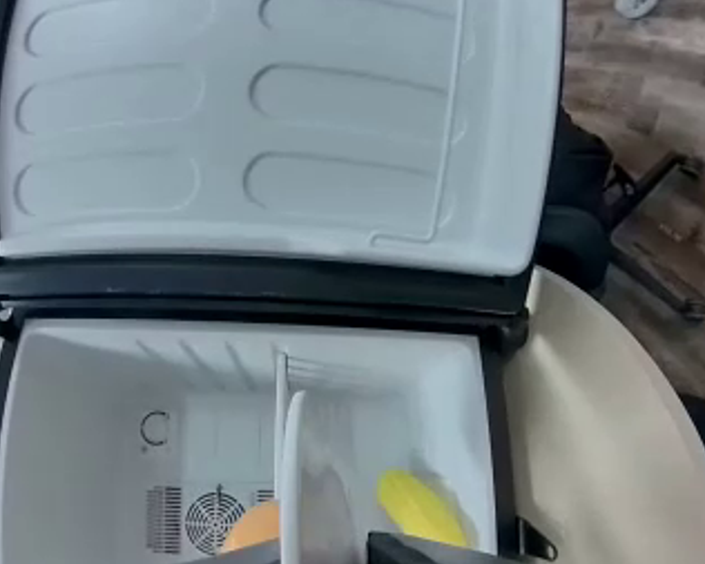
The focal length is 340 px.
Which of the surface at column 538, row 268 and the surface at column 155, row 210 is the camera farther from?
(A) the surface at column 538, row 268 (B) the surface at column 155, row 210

(A) the surface at column 538, row 268

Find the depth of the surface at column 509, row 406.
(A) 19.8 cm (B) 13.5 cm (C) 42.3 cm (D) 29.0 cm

(D) 29.0 cm

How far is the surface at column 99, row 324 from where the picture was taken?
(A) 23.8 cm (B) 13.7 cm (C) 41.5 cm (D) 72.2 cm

(A) 23.8 cm

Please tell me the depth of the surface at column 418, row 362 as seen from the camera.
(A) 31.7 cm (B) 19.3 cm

(A) 31.7 cm

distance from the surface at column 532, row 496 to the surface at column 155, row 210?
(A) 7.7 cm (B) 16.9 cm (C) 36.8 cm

(C) 36.8 cm

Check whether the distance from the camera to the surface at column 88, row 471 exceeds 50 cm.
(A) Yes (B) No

(B) No

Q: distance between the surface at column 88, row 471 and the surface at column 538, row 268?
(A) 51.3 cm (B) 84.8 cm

(A) 51.3 cm

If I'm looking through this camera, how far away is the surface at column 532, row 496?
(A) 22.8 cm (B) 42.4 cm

(A) 22.8 cm

